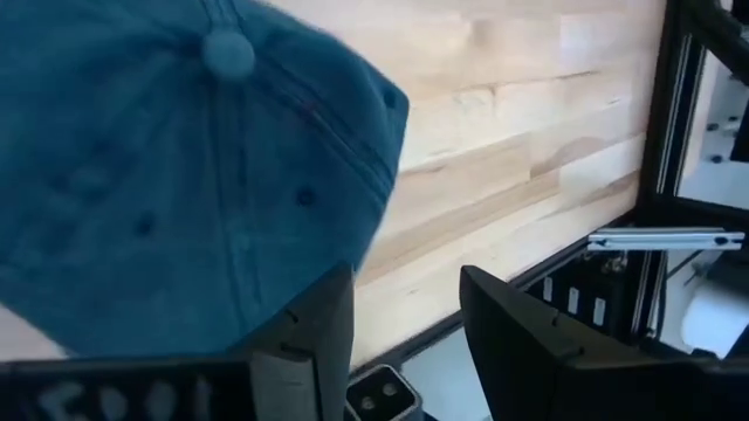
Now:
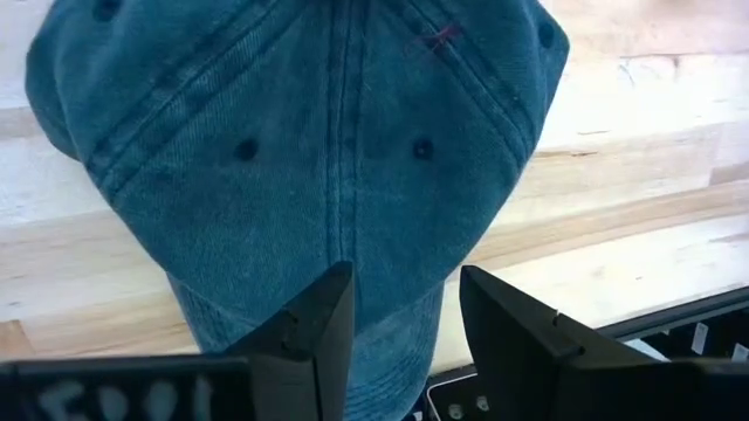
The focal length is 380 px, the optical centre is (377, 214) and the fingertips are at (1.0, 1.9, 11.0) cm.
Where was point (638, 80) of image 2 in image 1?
[468, 106]
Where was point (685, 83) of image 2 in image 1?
[501, 105]
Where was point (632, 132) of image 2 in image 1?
[469, 147]
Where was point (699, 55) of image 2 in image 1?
[507, 84]
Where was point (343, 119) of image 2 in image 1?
[232, 183]
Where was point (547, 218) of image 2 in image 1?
[419, 223]
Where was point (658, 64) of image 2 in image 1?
[480, 94]
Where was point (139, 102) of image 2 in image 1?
[37, 208]
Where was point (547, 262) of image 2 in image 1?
[427, 258]
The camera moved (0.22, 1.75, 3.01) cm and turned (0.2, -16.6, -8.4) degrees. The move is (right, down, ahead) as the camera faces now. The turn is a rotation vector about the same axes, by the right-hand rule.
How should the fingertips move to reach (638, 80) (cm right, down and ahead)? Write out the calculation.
Same point in image 1: (468, 106)
Lens distortion: small
With the camera's turn undone = (468, 106) rotated by (-0.2, 16.6, 8.4) degrees = (614, 119)
Shift in y = 119 - 80 = 39 px
Pixels from centre = 119 - 214 = -95 px
Depth = (focal length * move down - pixels from centre * move ahead) / shift = (380 * 1.75 - (-95) * 3.01) / 39 = (665 - (-285.95)) / 39 = 950.95 / 39 = 24.4 cm
Right of the camera: about 17.0 cm
Down from the camera: about -8.7 cm
Offset = (right, down, depth) - fingertips = (17.0, -8.7, 24.4) - (1.0, 1.9, 11.0) = (16.0, -10.6, 13.4) cm
Between the fingers? no
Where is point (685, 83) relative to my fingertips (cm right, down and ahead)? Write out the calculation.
Same point in image 1: (501, 105)
Lens distortion: small
With the camera's turn undone = (501, 105) rotated by (-0.2, 16.6, 8.4) degrees = (658, 120)
Shift in y = 120 - 83 = 37 px
Pixels from centre = 120 - 214 = -94 px
Depth = (focal length * move down - pixels from centre * move ahead) / shift = (380 * 1.75 - (-94) * 3.01) / 37 = (665 - (-282.94)) / 37 = 947.94 / 37 = 25.6 cm
Right of the camera: about 21.0 cm
Down from the camera: about -8.9 cm
Offset = (right, down, depth) - fingertips = (21.0, -8.9, 25.6) - (1.0, 1.9, 11.0) = (20.0, -10.8, 14.6) cm
Between the fingers? no
